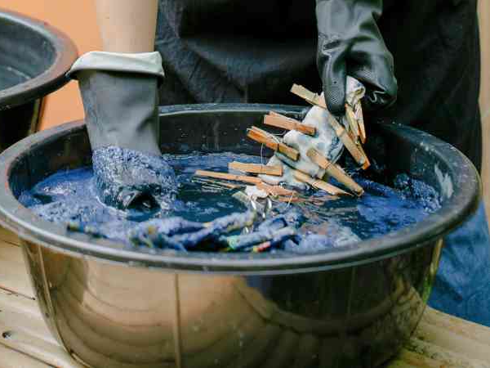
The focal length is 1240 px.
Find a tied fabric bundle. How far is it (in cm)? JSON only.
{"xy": [314, 141], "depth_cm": 135.1}
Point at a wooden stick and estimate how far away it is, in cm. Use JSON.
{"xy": [227, 177], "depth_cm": 138.6}
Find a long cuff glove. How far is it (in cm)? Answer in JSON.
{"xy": [125, 127], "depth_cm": 133.7}
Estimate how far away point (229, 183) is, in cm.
137.9
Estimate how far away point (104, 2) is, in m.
1.479
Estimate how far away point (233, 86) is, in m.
1.596
